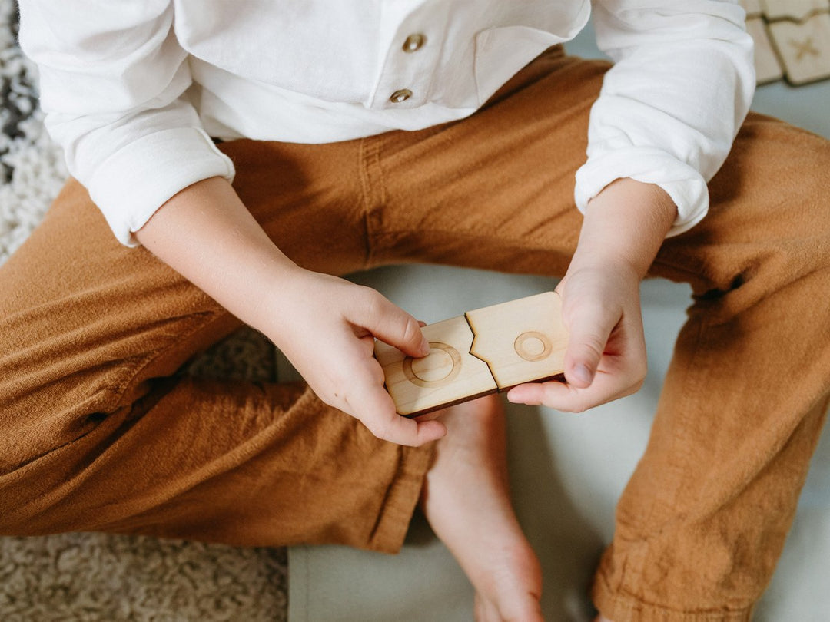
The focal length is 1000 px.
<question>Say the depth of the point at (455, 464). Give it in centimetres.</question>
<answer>62.2</answer>
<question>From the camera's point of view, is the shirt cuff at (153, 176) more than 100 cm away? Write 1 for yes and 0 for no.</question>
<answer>0</answer>
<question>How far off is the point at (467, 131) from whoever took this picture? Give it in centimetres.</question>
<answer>61.7</answer>
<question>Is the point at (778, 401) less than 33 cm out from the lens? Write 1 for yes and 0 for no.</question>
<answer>0</answer>
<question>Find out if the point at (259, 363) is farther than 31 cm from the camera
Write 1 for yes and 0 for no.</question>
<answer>1</answer>
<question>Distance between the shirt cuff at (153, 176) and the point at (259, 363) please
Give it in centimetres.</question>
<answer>21.9</answer>
